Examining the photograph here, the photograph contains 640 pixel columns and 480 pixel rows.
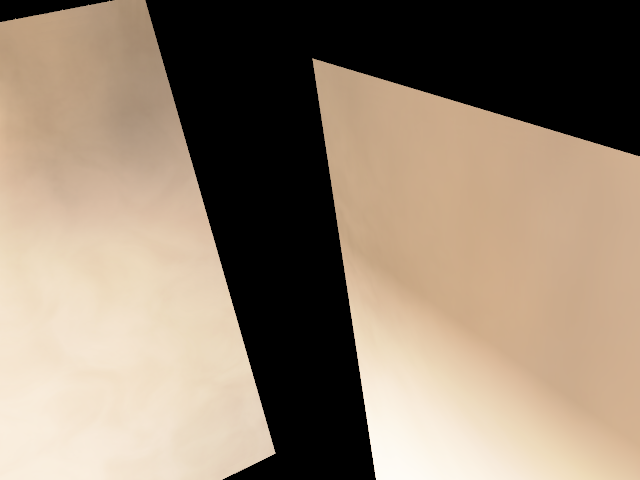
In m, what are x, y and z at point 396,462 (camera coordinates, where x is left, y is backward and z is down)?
(-0.105, -0.734, 0.306)

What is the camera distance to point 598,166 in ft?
0.864

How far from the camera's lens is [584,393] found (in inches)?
12.98

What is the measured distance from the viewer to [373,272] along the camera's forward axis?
0.579 m

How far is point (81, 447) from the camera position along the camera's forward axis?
271.9cm

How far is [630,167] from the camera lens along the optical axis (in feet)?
0.811

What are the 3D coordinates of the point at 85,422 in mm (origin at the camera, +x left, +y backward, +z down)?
(1173, -2670, 913)

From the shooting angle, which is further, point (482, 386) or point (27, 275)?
point (27, 275)

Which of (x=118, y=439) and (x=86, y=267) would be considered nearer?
(x=86, y=267)

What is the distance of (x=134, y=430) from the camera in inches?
110.83

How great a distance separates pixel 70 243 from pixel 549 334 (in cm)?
229.1

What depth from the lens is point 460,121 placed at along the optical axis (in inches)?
13.84

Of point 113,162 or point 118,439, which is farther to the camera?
point 118,439

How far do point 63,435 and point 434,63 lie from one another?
2.823 m

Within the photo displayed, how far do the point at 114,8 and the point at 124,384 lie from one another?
1.743 meters

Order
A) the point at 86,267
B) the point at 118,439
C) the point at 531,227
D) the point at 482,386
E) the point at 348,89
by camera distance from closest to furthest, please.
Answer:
1. the point at 531,227
2. the point at 482,386
3. the point at 348,89
4. the point at 86,267
5. the point at 118,439

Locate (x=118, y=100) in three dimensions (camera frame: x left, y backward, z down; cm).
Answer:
(80.7, -213.7, -55.9)

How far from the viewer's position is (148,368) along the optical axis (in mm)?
2698

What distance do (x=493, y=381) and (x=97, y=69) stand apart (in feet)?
6.776

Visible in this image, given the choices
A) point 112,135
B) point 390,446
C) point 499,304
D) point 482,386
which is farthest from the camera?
point 112,135

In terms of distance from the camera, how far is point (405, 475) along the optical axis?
717 millimetres

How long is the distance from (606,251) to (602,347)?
6.2 centimetres

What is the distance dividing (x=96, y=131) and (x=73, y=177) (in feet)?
0.701
